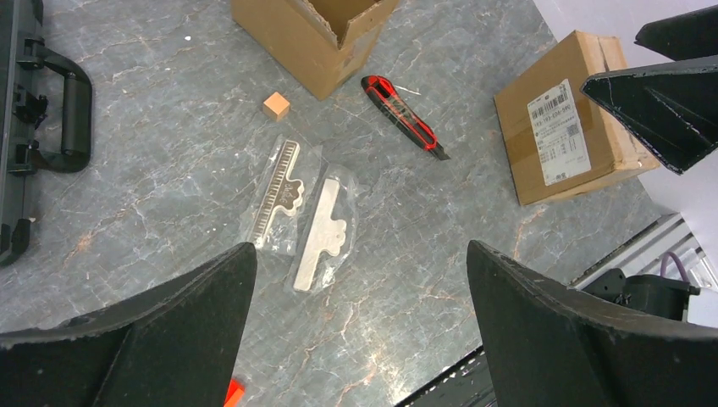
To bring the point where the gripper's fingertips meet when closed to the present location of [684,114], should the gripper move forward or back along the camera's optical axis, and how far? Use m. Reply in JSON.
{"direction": "forward", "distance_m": 0.057}

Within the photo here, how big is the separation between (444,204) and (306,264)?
0.219 meters

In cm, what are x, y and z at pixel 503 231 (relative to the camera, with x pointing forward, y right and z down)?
(55.7, 21.1, 4.2)

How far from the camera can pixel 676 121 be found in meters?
0.211

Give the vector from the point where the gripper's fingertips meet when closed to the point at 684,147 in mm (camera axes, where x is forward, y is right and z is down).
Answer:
(65, 191, -52)

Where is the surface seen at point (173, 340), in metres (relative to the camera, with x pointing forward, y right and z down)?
(0.084, -0.045, 0.031)

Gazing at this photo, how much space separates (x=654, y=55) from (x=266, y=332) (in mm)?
739

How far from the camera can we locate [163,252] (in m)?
0.419

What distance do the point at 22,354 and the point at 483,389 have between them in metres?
0.532

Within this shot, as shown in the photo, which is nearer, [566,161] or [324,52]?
[324,52]

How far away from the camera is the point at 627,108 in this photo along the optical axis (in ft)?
0.743

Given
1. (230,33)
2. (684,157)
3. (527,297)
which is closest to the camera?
(527,297)

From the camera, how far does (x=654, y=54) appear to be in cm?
60.4

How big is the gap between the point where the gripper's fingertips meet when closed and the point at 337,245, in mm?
331

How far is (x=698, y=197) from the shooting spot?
638 mm

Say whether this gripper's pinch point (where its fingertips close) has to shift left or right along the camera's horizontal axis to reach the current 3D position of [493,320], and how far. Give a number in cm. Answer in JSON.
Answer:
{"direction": "right", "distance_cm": 4.4}

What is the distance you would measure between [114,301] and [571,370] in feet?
1.483

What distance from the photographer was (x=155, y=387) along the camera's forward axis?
0.254 feet

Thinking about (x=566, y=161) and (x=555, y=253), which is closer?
(x=566, y=161)

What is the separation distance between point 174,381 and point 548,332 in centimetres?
8.8

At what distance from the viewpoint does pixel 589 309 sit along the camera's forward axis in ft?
0.264

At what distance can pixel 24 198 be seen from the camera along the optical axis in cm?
37.1

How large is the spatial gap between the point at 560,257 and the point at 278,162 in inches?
17.86

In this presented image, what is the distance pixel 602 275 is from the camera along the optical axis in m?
0.585

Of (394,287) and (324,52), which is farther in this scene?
(394,287)

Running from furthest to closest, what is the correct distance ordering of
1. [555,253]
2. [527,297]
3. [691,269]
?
[691,269], [555,253], [527,297]

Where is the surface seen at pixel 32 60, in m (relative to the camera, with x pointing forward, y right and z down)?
(0.381, -0.348, -0.151)
